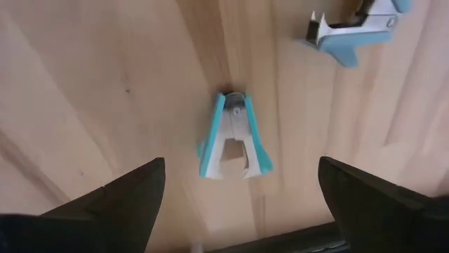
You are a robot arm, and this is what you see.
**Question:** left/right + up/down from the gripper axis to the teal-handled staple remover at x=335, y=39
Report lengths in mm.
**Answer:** 40 mm to the right and 57 mm up.

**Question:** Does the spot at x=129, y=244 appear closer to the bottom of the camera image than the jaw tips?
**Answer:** Yes.

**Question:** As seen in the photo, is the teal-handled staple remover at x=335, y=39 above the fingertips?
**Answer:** Yes.

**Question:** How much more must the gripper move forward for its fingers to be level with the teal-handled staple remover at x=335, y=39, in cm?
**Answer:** 1.4 cm.

